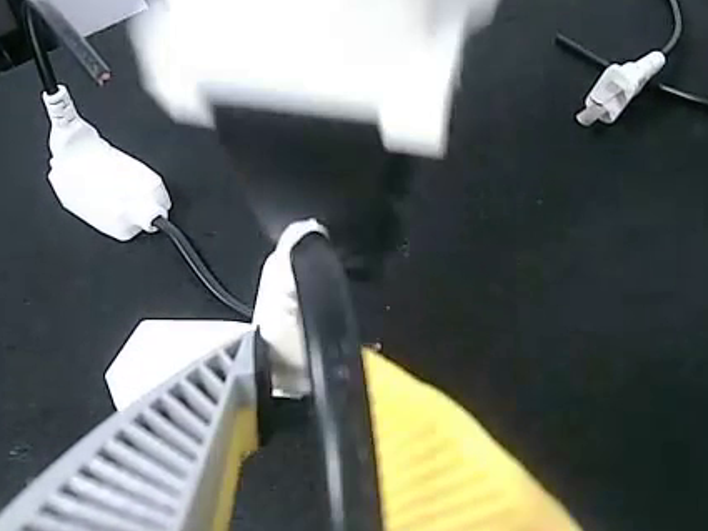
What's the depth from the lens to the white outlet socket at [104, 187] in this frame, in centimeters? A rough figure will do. It's about 30 cm away.
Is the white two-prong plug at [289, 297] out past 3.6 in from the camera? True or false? True.
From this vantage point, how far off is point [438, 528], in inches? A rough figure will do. About 3 in from the camera.
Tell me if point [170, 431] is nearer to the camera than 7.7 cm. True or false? False.
